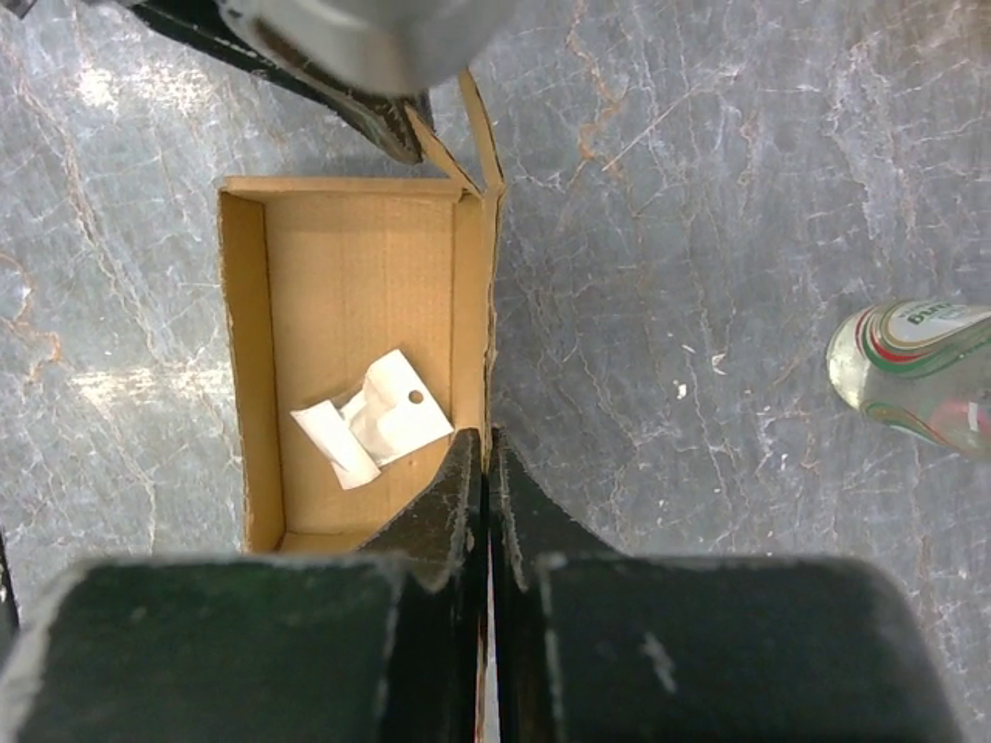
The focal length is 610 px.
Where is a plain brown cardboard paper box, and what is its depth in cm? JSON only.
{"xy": [346, 271], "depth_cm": 28.5}
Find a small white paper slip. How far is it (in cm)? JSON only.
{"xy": [394, 417], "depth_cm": 30.0}
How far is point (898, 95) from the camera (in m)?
0.305
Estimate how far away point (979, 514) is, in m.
0.364
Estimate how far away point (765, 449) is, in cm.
33.8
